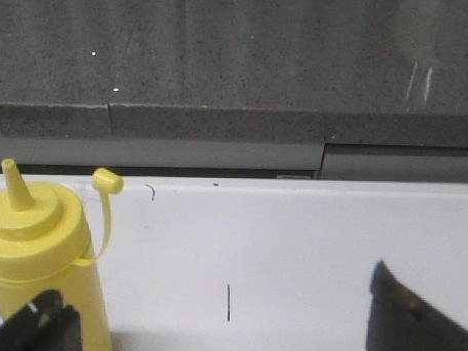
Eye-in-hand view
forward distance from the fingertips along the gripper's axis to the bottle = 0.138 metres
end effector lateral offset to the bottle = 0.097 metres left
